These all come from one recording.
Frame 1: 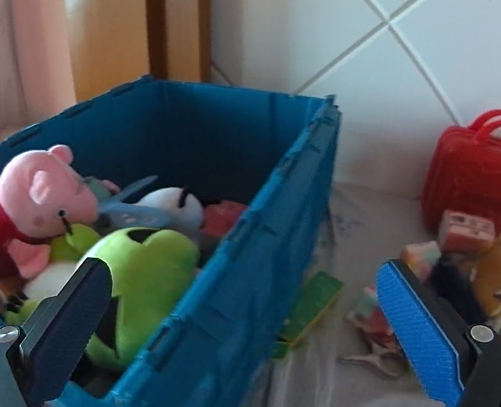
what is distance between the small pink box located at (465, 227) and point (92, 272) Close to 67.2 centimetres.
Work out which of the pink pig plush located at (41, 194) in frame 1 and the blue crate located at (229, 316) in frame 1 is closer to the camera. That's the blue crate.
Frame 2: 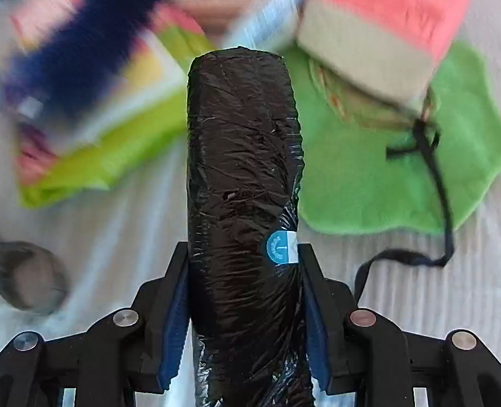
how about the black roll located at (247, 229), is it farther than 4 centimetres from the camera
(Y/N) Y
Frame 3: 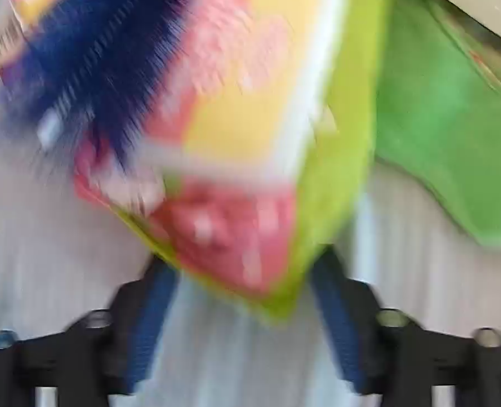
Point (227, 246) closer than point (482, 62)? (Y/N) Y
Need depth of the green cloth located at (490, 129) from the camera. Close to 12.1 centimetres.
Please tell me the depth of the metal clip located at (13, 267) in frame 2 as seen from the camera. Looks like 20.6 centimetres.
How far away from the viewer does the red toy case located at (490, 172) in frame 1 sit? Estimated at 57.0 centimetres.
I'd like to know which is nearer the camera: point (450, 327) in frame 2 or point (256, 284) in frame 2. Point (256, 284) in frame 2 is closer.
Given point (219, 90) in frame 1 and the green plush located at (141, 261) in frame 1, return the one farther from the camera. Point (219, 90) in frame 1 is further away.
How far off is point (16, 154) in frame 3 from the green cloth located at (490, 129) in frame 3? Around 25.4 centimetres, point to point.
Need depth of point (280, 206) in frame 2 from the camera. It's about 10.7 centimetres away.
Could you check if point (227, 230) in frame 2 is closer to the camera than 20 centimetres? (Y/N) Y
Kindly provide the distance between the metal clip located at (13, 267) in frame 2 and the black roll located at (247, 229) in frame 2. Somewhere around 20.5 centimetres.
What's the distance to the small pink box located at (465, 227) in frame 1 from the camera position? The camera is 57.9 centimetres from the small pink box located at (465, 227) in frame 1.
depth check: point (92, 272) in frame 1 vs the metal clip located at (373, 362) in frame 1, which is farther I think the metal clip located at (373, 362) in frame 1.
